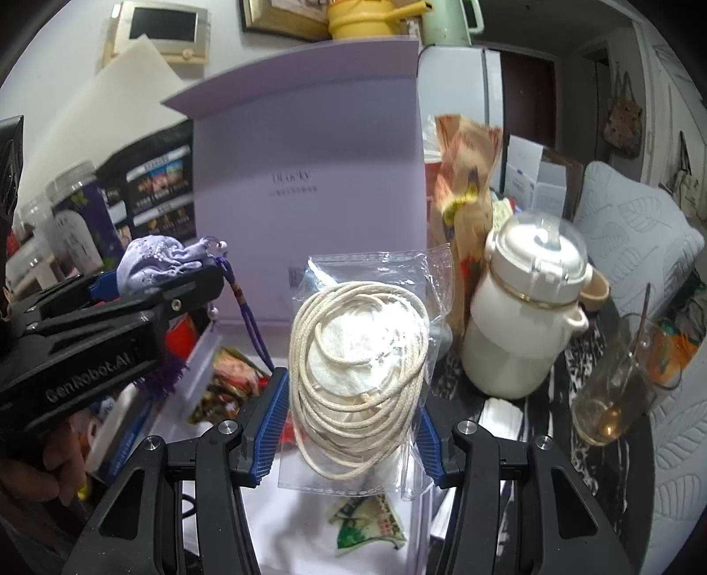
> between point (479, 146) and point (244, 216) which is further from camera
point (244, 216)
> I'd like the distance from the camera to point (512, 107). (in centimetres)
approximately 222cm
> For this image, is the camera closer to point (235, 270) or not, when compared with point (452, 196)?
no
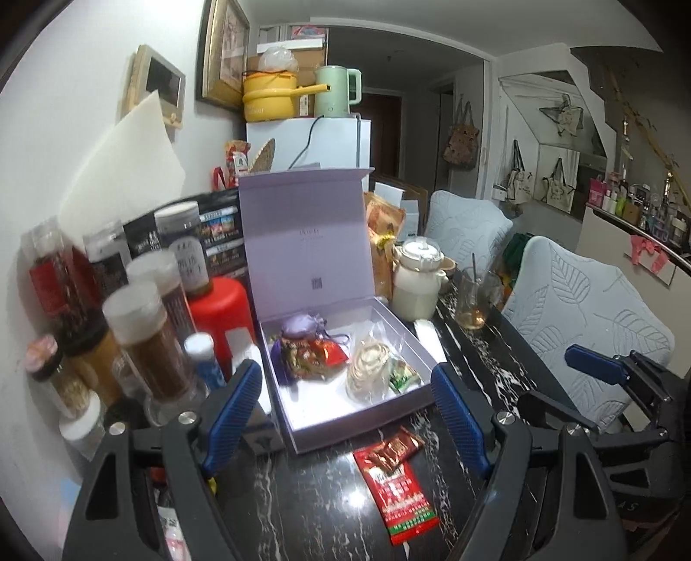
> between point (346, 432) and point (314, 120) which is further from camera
point (314, 120)
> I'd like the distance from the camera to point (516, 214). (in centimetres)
approximately 188cm
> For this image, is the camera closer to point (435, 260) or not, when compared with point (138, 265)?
no
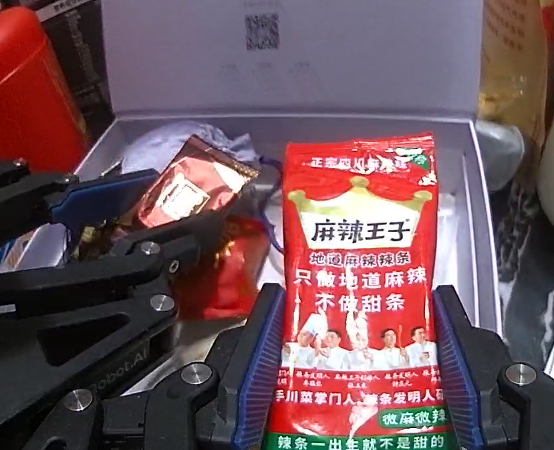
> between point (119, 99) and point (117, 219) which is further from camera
point (119, 99)
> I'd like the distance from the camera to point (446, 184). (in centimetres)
approximately 21cm
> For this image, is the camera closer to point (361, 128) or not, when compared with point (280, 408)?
no
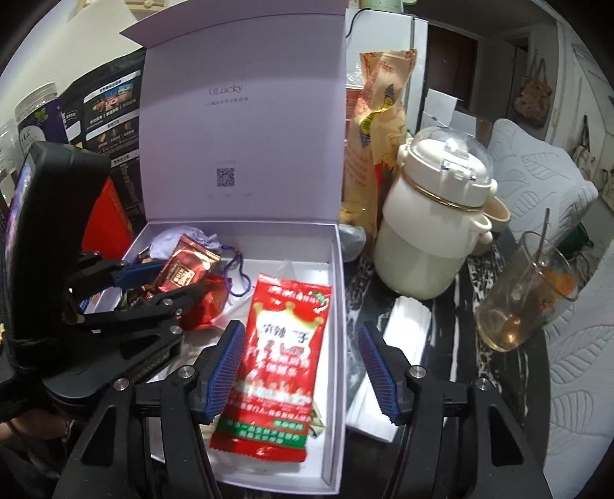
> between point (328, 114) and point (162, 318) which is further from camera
point (328, 114)
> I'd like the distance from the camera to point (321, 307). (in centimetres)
approximately 17cm
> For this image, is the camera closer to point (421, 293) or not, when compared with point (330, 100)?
no
